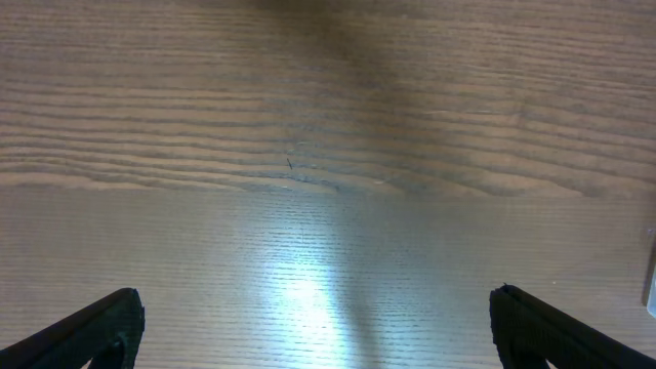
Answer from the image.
Prompt: Which object has the greater depth, point (x=613, y=282) or point (x=194, y=85)? Reply in plain English.
Response: Point (x=613, y=282), I'd say.

Prompt: What's the distance to point (x=467, y=159) from the camera position? Reply in plain English.
Response: Looks like 28.8 cm.

Prompt: Point (x=254, y=51) — depth? Reply in plain English.
Response: Point (x=254, y=51) sits about 26.4 cm away.

Prompt: What depth would a depth sensor at the camera report for point (x=300, y=131)? Reply in plain English.
Response: Around 27.6 cm.

Prompt: For this image, is point (x=639, y=30) less than 50 cm away from the camera? (Y/N)
Response: Y.

